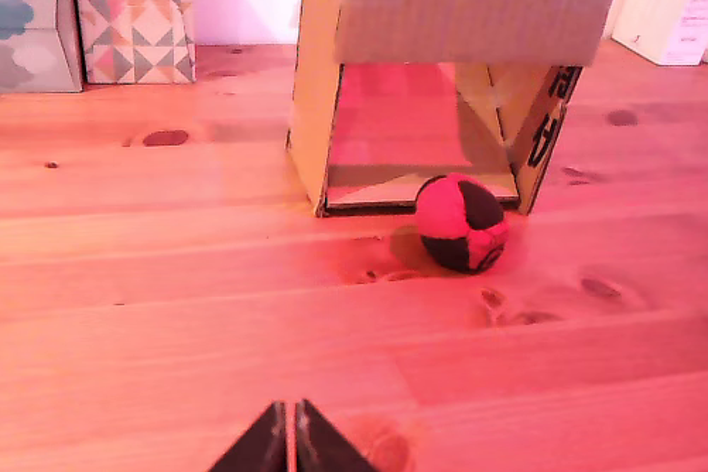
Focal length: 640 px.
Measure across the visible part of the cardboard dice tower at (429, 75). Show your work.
True size ≈ 18.0 cm
Edge pixels: (296, 75), (578, 75)
Apparent size = 578 - 296 = 282 px
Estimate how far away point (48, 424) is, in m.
0.286
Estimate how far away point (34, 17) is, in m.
0.534
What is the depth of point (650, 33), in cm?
72.6
